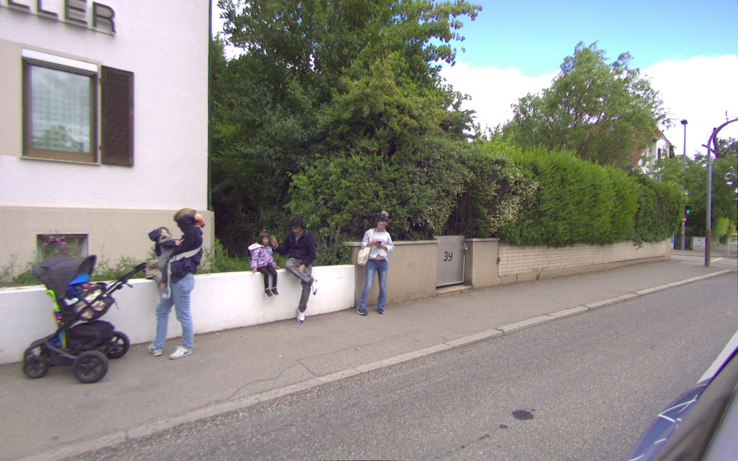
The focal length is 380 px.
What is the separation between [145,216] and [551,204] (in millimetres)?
8975

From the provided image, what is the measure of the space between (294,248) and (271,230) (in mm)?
457

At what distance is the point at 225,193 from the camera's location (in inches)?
424

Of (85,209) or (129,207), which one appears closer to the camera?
(85,209)

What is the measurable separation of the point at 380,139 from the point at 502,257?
14.5 feet

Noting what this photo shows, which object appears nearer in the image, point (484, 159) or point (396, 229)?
point (396, 229)

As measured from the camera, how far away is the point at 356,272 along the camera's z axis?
6.27m

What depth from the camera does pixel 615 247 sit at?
1320 centimetres

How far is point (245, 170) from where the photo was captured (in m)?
8.89

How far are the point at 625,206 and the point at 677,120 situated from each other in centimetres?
541

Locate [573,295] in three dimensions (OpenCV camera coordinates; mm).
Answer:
(4354, 1385, 7929)

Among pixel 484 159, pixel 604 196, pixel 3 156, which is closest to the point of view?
pixel 3 156

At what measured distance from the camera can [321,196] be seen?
7.10 metres

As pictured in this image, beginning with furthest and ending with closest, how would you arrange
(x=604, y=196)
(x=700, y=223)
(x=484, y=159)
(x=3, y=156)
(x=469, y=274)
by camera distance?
(x=700, y=223)
(x=604, y=196)
(x=469, y=274)
(x=484, y=159)
(x=3, y=156)

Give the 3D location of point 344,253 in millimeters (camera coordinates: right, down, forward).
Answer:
(-323, 438, 6401)

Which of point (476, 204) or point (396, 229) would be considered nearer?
point (396, 229)

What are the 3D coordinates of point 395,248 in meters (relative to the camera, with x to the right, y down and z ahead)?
(0.56, 0.39, 6.76)

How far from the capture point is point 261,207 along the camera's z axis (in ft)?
28.0

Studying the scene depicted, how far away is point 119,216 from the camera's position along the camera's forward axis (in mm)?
6714

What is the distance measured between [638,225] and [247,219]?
14.0 meters

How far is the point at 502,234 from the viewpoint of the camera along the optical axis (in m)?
8.85

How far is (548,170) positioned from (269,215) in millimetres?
6844

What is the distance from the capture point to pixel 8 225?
5829mm
